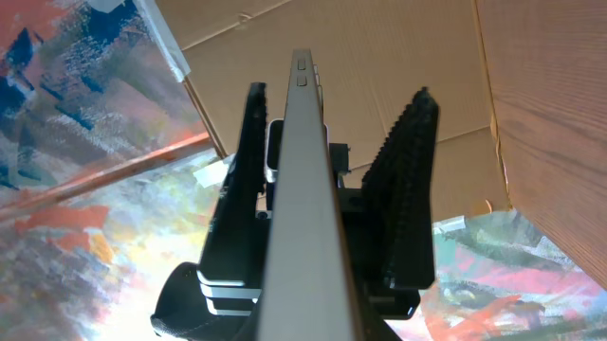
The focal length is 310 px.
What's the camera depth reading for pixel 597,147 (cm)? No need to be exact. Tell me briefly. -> The range from the camera to pixel 597,147 is 38 cm.
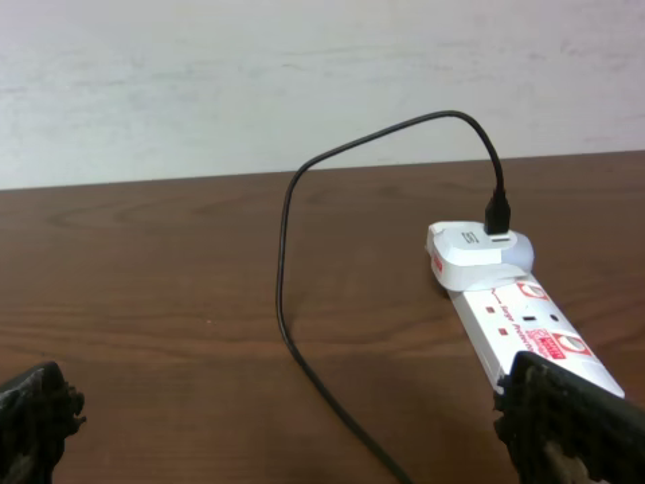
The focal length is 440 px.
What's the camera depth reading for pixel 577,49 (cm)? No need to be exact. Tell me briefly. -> The range from the camera to pixel 577,49 is 56 cm.
